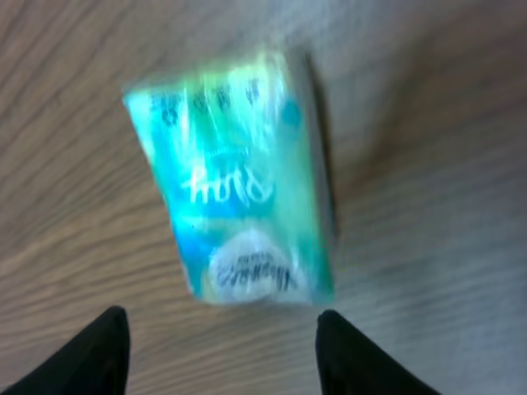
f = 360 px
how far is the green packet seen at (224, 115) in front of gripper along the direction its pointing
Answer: 22mm
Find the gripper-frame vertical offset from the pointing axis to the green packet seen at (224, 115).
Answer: 51mm up
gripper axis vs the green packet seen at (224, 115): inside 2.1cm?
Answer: nope
